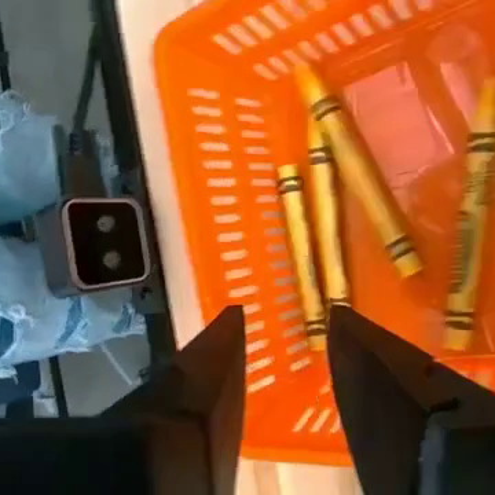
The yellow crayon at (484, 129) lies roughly ten centimetres from the fingertips.
